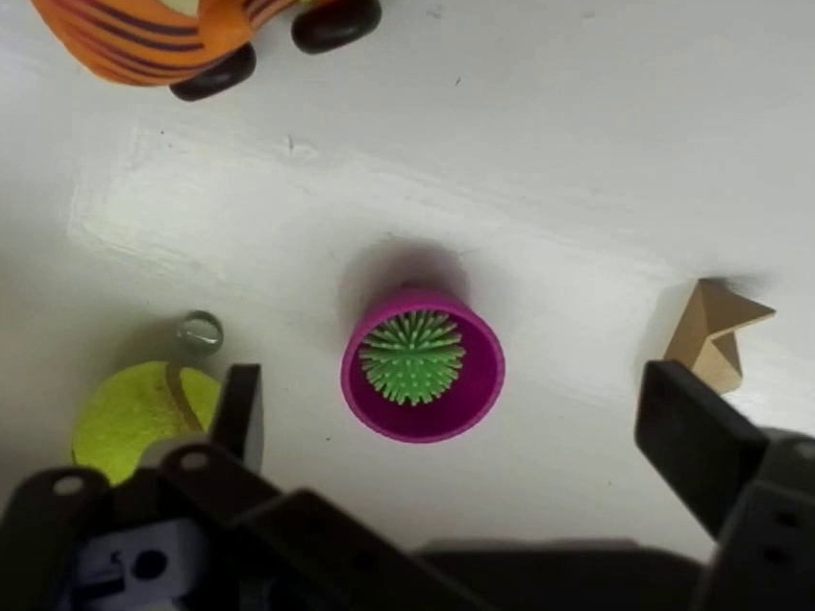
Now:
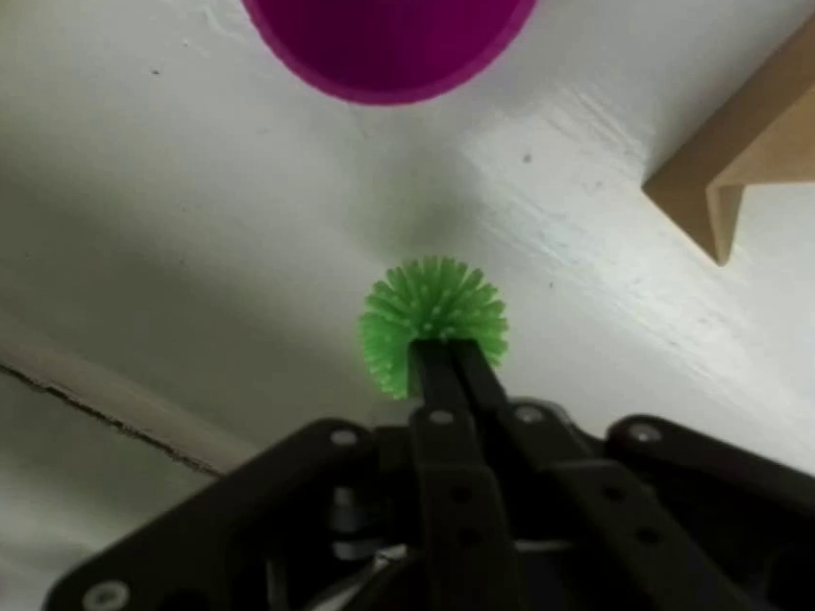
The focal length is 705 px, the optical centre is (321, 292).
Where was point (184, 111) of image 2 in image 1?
[354, 450]
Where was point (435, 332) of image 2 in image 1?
moved
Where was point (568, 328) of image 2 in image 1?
[643, 503]
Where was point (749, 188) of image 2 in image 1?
hidden
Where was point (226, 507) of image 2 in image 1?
on the gripper
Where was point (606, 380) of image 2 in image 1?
[687, 530]
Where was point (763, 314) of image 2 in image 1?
hidden
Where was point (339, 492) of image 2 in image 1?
on the gripper
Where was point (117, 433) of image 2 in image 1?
out of view
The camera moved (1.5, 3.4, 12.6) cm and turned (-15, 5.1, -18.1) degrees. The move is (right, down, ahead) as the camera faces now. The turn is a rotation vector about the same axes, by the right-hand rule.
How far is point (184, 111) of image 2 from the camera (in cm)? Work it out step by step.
Same point in image 1: (354, 450)
Lens distortion: small
Corrected for the turn = (354, 450) rotated by (15, -5.1, 18.1) degrees = (271, 258)
Parallax in y = 258 - 111 = 147 px
Pixels from centre = 258 - 292 = -34 px
Depth = (focal length * move down - pixels from centre * move ahead) / parallax = (705 * 3.4 - (-34) * 12.6) / 147 = (2397 - (-428.4)) / 147 = 2825.4 / 147 = 19.2 cm
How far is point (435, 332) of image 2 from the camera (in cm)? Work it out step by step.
Same point in image 1: it moved, so can't triangulate
Estimated depth ≈ 16.5 cm
